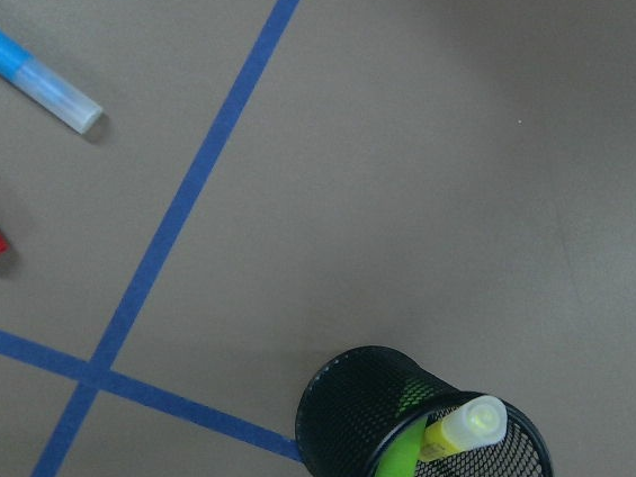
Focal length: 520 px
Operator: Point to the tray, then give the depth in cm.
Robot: The camera can't see the tray from here.
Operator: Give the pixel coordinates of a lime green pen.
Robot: (399,462)
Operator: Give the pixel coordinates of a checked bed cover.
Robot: The camera can't see the checked bed cover from here.
